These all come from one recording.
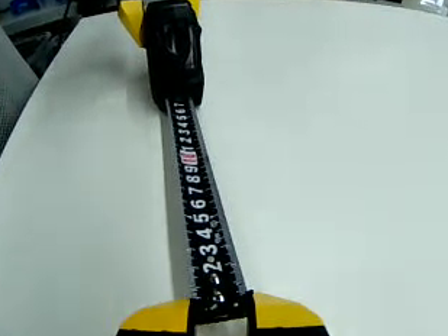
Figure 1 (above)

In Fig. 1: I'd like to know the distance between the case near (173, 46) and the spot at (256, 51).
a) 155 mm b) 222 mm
a
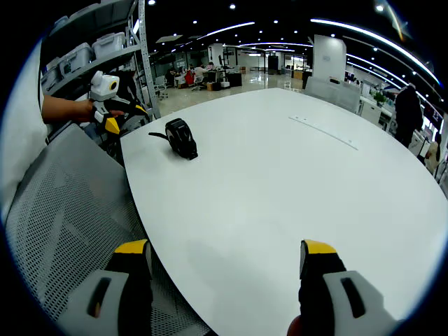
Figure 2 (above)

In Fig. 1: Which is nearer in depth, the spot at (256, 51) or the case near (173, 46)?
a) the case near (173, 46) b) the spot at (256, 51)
a
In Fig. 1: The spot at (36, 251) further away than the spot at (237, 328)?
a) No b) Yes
b
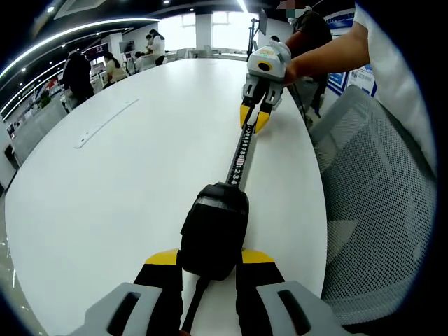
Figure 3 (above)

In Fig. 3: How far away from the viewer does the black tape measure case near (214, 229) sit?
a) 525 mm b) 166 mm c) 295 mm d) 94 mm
d
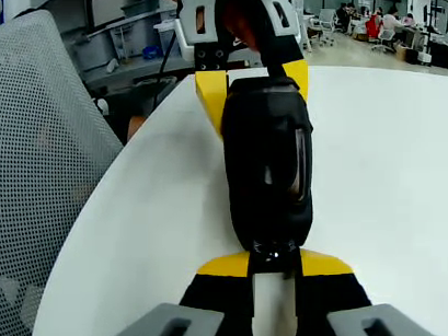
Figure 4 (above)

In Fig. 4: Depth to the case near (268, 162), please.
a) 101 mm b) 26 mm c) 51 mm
a
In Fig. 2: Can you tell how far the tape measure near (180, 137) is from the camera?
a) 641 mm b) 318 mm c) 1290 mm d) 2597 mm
b
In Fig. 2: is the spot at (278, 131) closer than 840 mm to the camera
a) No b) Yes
b
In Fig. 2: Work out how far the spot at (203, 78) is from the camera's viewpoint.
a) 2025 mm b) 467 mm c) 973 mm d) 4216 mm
d
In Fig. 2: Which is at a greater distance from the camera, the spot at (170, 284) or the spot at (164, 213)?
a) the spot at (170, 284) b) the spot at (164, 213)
b
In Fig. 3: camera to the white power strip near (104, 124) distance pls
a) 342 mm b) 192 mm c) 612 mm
a
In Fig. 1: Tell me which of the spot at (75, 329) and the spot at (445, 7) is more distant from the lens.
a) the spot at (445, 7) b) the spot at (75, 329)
a
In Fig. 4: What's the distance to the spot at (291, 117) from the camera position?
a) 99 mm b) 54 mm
a
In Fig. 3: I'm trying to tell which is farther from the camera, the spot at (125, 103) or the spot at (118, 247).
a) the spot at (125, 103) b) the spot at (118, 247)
a
